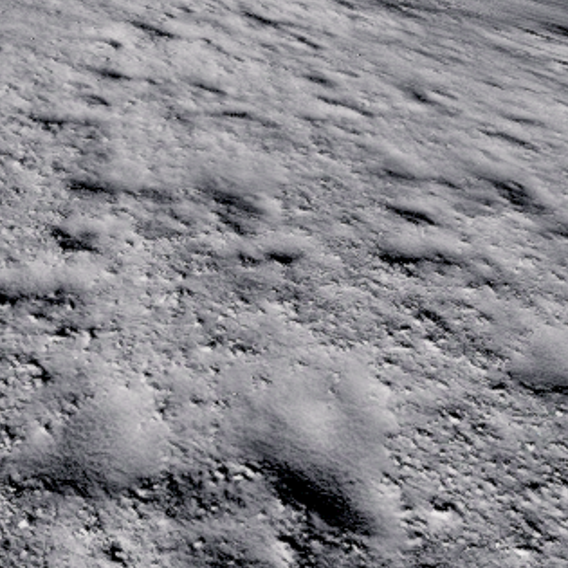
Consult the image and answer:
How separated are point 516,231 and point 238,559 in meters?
5.26

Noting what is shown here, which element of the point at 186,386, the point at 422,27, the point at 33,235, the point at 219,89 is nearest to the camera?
the point at 186,386

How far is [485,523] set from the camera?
4.20m

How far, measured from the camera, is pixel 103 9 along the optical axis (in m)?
13.8

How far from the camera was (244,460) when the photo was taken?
4.55 m

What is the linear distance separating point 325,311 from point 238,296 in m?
0.89

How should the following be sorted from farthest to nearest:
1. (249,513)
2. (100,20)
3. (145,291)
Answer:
(100,20)
(145,291)
(249,513)

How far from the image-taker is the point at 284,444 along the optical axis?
4668 mm

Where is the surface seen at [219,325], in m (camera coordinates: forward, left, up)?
(5.66, 0.58, -0.35)

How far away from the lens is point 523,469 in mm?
4535

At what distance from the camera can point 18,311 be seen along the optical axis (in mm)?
5717

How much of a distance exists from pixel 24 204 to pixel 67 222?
68cm

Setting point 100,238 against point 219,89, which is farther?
point 219,89

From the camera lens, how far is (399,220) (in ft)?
24.0

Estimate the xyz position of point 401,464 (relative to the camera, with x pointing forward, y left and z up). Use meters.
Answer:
(4.55, -0.92, -1.34)

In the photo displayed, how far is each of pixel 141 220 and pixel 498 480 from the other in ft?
15.5

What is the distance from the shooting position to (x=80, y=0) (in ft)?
46.5

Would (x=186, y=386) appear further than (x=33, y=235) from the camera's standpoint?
No

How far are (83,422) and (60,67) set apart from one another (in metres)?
8.19

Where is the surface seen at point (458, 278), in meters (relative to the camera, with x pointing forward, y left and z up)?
(6.40, -2.00, 0.08)

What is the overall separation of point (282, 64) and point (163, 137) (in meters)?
4.37

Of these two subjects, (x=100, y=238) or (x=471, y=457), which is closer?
(x=471, y=457)

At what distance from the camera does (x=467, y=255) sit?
22.3ft
